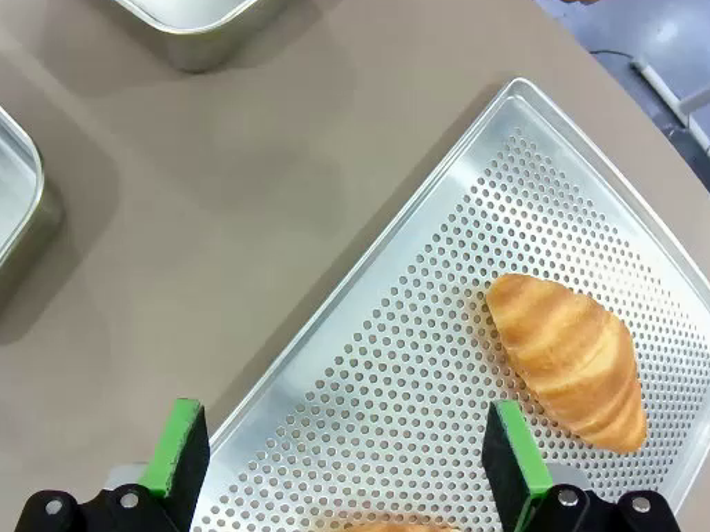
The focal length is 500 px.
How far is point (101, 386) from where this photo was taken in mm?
237

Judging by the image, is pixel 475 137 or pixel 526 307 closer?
pixel 526 307

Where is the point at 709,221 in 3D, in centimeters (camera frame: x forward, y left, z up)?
(34.6, -29.8, 3.5)

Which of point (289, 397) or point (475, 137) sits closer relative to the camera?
point (289, 397)

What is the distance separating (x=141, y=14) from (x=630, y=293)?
0.347 metres

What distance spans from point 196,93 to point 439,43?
16.0cm

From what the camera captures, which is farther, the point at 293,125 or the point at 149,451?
the point at 293,125

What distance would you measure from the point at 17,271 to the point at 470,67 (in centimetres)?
29.8

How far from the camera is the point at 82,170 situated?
24.8cm

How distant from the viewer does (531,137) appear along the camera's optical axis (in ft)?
1.020

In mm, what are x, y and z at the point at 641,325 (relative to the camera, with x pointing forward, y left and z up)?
(311, -201, -43)

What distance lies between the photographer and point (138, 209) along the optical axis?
0.253m

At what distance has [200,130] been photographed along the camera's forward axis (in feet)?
0.872

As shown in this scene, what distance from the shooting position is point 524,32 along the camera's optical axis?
0.324 metres

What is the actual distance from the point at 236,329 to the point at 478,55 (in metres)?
0.235

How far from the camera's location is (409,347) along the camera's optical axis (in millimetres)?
274

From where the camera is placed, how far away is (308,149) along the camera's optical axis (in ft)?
0.911

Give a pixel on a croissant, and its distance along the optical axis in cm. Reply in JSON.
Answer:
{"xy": [567, 357], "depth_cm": 24.7}
